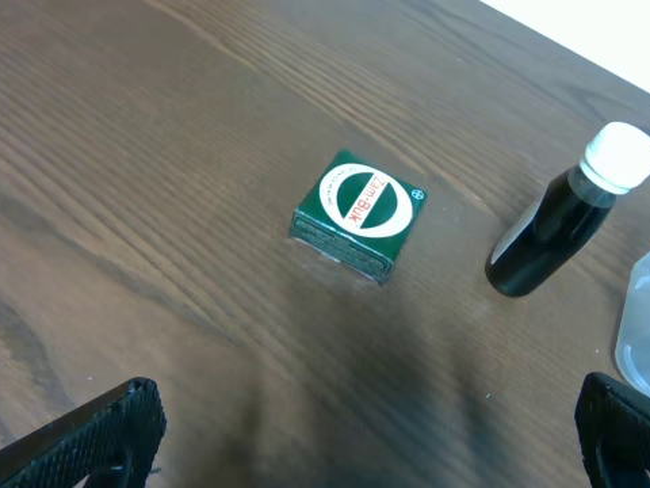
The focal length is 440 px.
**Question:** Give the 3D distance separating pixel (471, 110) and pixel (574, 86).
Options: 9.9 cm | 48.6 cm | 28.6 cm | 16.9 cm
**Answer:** 16.9 cm

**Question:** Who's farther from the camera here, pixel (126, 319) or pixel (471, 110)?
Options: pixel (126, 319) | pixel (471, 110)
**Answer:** pixel (471, 110)

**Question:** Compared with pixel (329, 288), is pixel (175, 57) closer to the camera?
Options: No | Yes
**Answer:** No

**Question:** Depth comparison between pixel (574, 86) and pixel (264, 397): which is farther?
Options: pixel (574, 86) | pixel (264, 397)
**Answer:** pixel (574, 86)

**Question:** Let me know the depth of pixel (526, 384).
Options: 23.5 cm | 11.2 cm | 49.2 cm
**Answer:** 23.5 cm

